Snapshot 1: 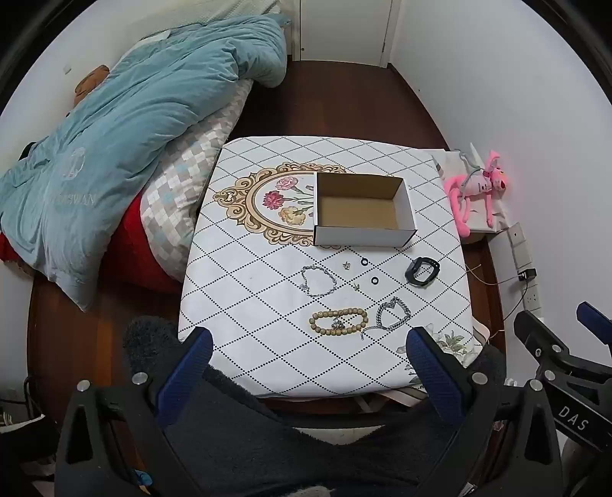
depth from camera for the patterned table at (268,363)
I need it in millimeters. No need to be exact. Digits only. 357
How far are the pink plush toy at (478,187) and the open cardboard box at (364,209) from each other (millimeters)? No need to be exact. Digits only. 684
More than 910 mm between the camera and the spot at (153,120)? No
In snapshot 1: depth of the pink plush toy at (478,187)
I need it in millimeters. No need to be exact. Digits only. 752
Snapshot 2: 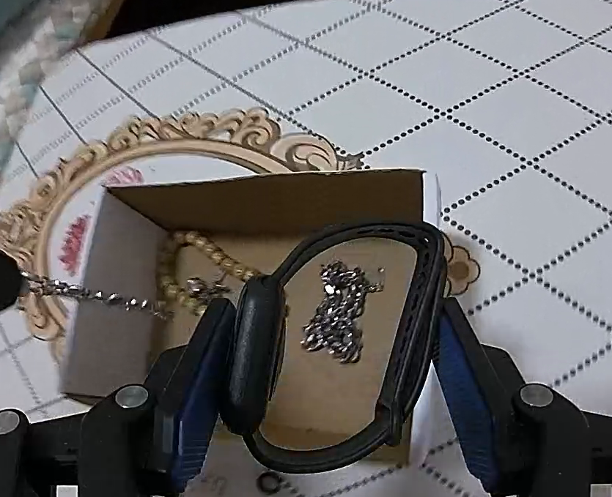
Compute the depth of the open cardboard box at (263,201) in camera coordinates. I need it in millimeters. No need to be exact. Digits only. 231
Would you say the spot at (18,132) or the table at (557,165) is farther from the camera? spot at (18,132)
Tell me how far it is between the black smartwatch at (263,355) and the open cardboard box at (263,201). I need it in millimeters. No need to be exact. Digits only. 141
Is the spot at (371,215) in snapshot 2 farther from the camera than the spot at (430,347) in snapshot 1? Yes
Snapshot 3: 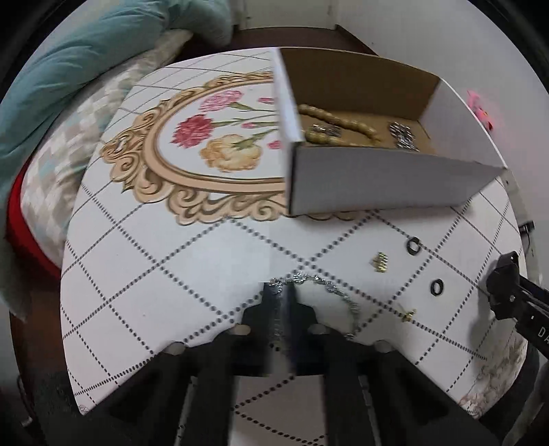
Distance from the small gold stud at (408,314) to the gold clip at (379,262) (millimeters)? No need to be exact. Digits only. 46
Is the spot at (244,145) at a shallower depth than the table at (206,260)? No
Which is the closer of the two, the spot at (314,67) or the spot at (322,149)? spot at (322,149)
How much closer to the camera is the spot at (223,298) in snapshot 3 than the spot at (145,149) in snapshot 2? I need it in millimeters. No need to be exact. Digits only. 205
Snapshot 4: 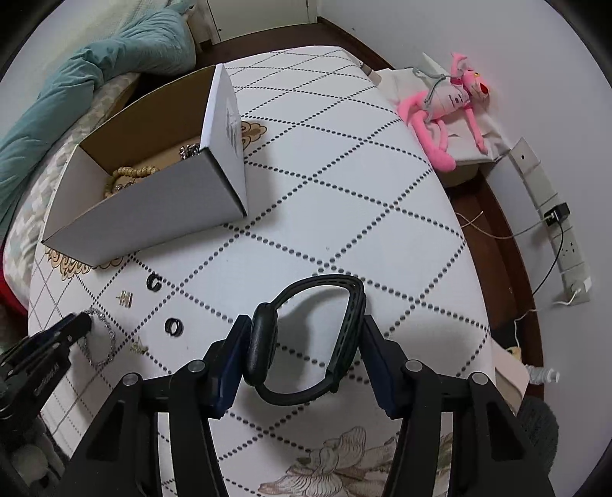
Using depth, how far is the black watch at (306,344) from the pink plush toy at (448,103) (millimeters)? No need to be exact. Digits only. 702
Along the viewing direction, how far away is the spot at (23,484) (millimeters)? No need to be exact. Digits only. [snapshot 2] 61
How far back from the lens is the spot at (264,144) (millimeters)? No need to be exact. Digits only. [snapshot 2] 301
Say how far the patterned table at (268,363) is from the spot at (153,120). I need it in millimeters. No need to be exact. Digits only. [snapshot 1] 569
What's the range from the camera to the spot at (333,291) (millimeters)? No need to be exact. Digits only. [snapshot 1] 406
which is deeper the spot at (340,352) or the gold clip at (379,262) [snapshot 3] gold clip at (379,262)
